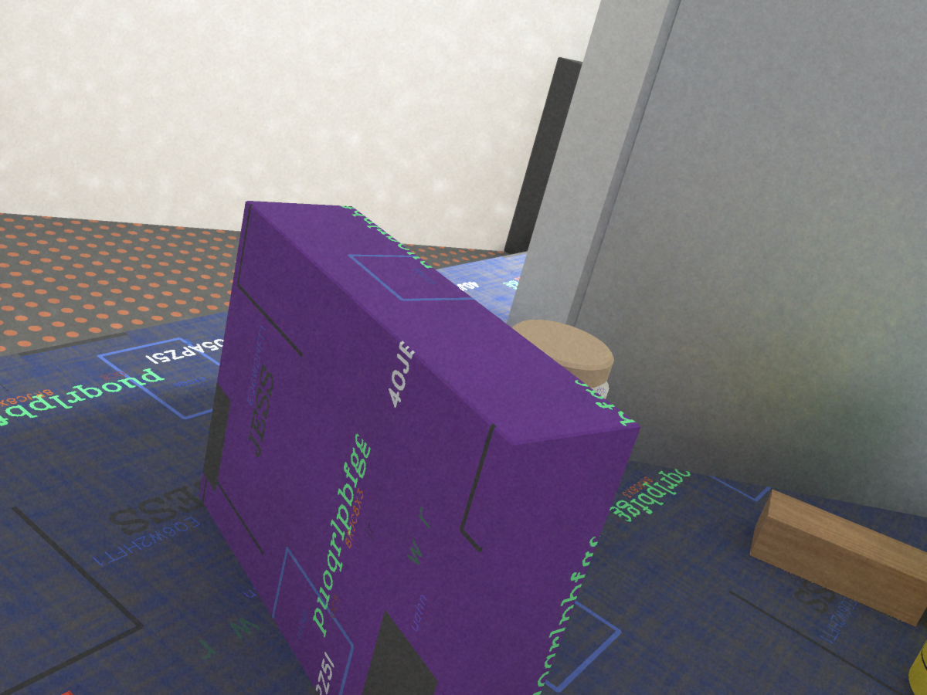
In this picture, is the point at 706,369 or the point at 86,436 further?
the point at 706,369

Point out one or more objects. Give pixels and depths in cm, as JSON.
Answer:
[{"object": "block", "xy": [842, 557], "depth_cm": 55.5}]

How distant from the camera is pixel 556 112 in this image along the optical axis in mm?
3243

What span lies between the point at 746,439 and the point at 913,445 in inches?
4.90

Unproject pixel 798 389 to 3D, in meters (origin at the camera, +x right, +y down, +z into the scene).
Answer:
(0.234, 0.029, 0.638)

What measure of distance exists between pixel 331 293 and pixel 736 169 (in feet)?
1.03

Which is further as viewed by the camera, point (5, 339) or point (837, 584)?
point (5, 339)

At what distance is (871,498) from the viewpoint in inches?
26.78

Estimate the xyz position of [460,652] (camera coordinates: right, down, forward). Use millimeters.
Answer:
(-1, 105, 316)

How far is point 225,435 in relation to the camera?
18.08 inches

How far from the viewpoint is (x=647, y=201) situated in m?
0.57

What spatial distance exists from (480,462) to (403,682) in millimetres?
100

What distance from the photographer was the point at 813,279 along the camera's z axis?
0.60 meters

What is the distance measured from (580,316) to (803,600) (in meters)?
0.22

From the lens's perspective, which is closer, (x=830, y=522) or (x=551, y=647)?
(x=551, y=647)

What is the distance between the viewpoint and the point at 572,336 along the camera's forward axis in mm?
540

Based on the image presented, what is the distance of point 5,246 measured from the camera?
241.6 cm

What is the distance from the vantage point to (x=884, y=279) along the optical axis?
0.61 metres
